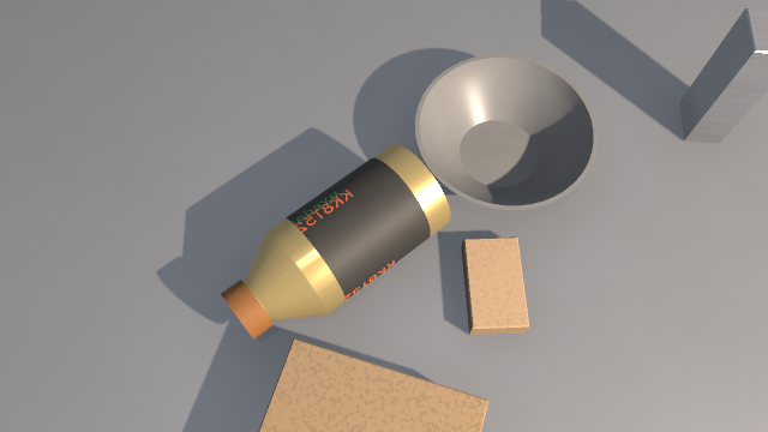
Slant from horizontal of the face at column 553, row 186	50°
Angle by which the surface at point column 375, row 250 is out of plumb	39°
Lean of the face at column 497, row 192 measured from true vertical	47°
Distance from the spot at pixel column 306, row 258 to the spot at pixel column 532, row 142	173 mm
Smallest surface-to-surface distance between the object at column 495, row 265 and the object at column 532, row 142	18 mm
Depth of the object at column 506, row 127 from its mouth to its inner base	30 mm
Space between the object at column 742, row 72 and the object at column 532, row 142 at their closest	68 mm
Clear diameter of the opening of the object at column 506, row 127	103 mm
